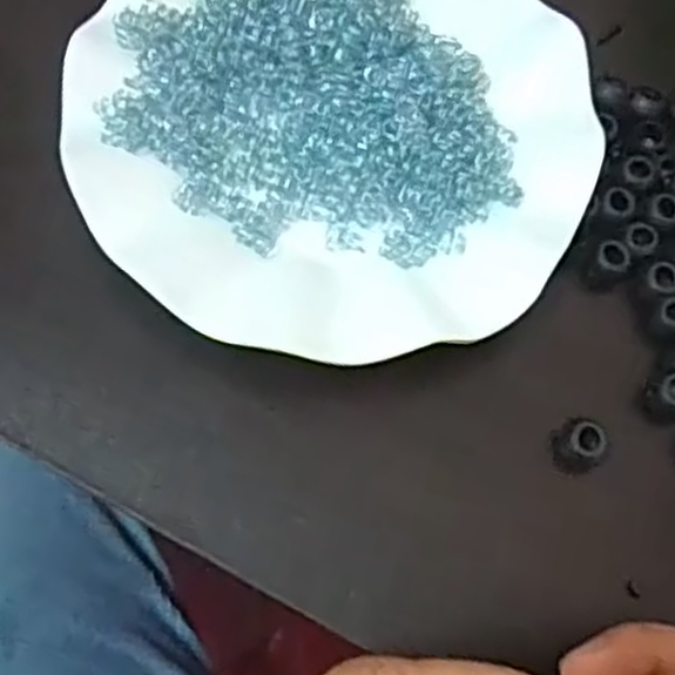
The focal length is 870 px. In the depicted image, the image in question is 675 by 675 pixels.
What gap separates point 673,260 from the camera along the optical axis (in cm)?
31.3

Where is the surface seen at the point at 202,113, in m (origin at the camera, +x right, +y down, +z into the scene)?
(-0.049, -0.081, 0.312)

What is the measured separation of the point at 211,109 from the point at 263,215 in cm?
4.4

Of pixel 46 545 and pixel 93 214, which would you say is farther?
pixel 46 545

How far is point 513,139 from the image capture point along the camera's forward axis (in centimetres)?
31.7

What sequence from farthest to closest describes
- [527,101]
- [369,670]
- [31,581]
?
[31,581] → [527,101] → [369,670]

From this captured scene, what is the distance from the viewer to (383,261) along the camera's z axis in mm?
305

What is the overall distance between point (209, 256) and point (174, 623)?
0.278 m

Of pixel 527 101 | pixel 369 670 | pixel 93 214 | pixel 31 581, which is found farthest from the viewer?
pixel 31 581

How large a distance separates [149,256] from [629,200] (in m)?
0.174

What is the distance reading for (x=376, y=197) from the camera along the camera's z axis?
12.21 inches

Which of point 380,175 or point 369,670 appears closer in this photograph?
point 369,670

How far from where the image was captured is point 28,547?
488 millimetres

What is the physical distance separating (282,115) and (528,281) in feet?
0.352

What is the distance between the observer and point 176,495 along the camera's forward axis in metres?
0.278

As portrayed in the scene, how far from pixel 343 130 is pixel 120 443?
134mm

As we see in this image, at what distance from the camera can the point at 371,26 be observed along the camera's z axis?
323mm

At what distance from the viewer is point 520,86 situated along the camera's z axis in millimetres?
323

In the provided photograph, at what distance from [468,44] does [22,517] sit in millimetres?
356

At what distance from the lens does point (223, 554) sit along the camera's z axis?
10.91 inches

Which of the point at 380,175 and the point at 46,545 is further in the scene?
the point at 46,545

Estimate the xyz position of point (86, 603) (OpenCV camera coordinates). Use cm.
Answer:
(-13.4, 14.2, 47.3)

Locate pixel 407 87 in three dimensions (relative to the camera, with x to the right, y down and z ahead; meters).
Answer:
(0.026, -0.092, 0.317)
